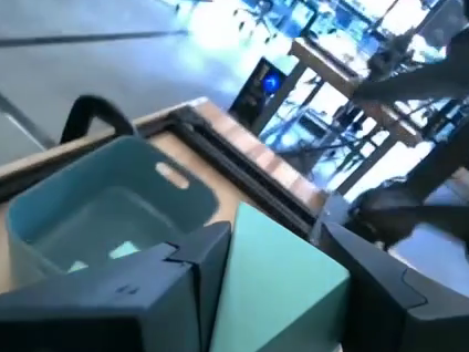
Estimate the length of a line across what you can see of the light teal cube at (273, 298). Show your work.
Physical size ≈ 2.9 cm
Edges: (222, 288), (345, 312)
Size in the image = sqrt((345 - 222)^2 + (312 - 288)^2) = 125 px
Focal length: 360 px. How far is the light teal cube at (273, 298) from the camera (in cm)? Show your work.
Distance from the camera = focal length * physical size / size in the image = 360 * 2.9 / 125 = 8.4 cm
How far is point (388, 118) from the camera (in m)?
1.655
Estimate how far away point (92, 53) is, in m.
2.348
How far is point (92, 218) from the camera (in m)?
0.414
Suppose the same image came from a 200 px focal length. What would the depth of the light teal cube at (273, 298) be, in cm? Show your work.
Distance from the camera = focal length * physical size / size in the image = 200 * 2.9 / 125 = 4.6 cm
